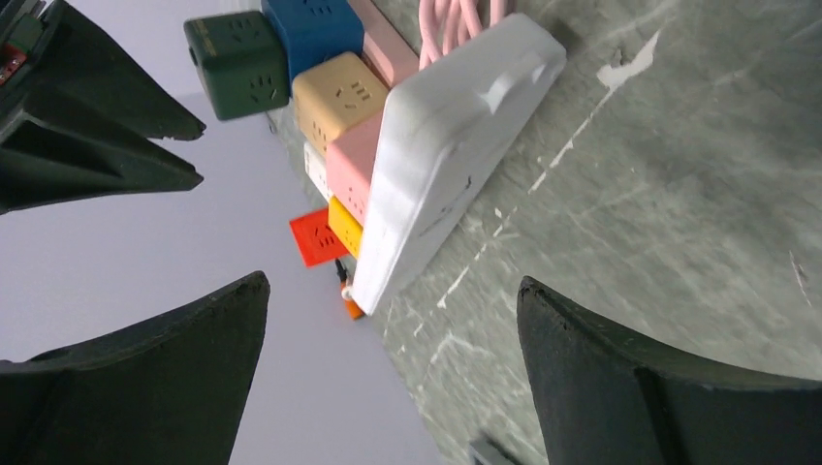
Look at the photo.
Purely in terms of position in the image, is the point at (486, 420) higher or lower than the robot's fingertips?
The point at (486, 420) is lower in the image.

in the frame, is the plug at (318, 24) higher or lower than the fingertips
In the frame, the plug at (318, 24) appears higher than the fingertips.

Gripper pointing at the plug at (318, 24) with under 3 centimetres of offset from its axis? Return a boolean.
False

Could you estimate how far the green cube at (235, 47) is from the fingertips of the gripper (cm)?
I'd put it at 23.4 centimetres.

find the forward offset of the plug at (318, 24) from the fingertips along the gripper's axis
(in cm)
The plug at (318, 24) is 22.5 centimetres ahead.

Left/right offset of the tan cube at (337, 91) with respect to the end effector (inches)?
For the tan cube at (337, 91): 1.8 inches left.

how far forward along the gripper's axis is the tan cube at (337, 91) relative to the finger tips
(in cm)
Roughly 18.3 centimetres ahead of the tips.

